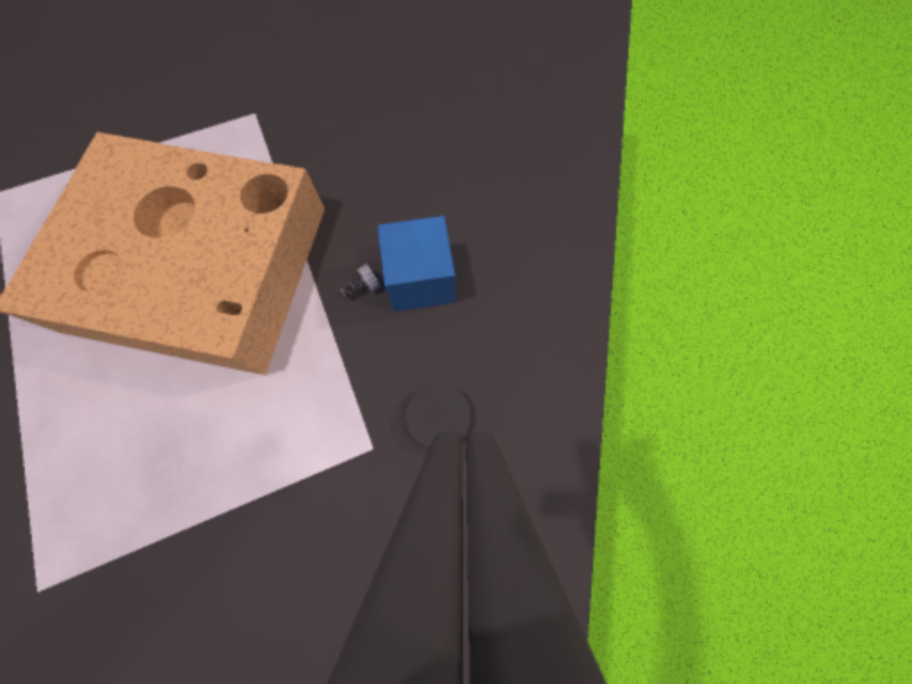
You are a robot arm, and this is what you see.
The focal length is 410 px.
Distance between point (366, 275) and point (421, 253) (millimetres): 60
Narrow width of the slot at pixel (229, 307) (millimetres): 11
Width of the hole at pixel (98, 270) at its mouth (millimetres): 37
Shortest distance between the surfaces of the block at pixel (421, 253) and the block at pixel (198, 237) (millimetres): 75
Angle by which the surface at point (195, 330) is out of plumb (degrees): 90
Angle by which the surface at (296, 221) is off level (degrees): 89
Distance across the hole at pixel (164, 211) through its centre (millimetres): 50
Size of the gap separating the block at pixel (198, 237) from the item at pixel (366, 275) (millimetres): 45
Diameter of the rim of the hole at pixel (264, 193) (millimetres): 40
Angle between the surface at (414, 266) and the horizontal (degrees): 0
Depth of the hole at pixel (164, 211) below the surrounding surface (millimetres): 23
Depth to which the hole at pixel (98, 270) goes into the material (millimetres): 6
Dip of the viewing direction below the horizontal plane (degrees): 72
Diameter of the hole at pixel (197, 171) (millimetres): 18
